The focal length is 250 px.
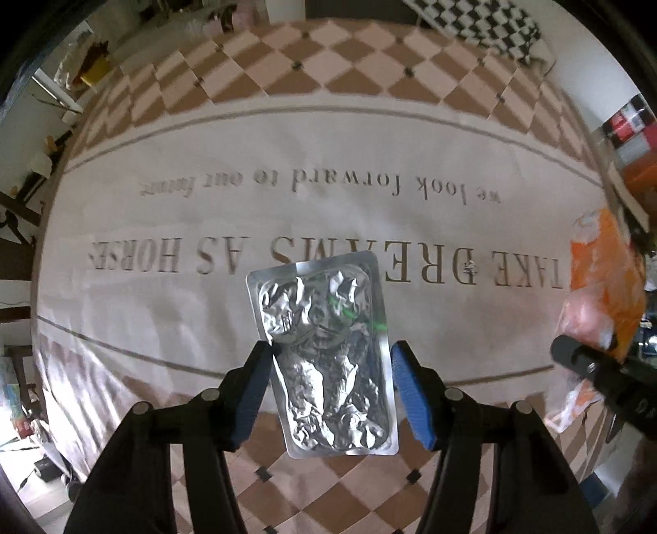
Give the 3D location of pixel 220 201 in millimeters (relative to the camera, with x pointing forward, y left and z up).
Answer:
(155, 78, 54)

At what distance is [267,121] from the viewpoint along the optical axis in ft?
0.55

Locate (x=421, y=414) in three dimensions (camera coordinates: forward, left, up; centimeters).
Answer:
(6.6, -2.7, -4.2)

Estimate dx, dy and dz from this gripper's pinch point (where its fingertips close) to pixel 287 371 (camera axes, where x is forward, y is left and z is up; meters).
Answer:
(-0.019, 0.021, -0.009)

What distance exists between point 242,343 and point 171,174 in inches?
5.79

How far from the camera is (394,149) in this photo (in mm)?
162

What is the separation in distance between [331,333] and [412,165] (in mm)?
129

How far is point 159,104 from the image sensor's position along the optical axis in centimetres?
17.3

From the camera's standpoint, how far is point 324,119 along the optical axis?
6.55 inches

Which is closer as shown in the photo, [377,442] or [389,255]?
[377,442]

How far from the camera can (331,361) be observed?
11.0cm

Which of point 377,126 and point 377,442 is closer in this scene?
point 377,442

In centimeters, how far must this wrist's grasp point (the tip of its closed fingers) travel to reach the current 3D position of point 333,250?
5.7

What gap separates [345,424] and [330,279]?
0.07 meters

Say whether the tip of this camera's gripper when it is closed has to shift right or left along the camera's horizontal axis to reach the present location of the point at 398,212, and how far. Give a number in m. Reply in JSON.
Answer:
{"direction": "right", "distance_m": 0.043}

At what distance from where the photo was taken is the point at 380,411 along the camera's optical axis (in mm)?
106

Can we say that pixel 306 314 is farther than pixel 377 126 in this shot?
No

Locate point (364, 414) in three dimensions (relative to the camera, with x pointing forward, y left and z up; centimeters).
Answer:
(10.5, -1.5, -6.3)

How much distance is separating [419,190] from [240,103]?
17.1 cm

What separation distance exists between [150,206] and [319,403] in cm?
18.9

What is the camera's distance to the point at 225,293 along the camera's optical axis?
0.479ft

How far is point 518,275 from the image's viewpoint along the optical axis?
0.15 meters

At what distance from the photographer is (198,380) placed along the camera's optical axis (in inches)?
5.58

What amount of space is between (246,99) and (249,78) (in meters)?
0.04

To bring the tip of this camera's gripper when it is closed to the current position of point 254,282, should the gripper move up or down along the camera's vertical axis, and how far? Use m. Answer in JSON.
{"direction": "up", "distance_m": 0.033}
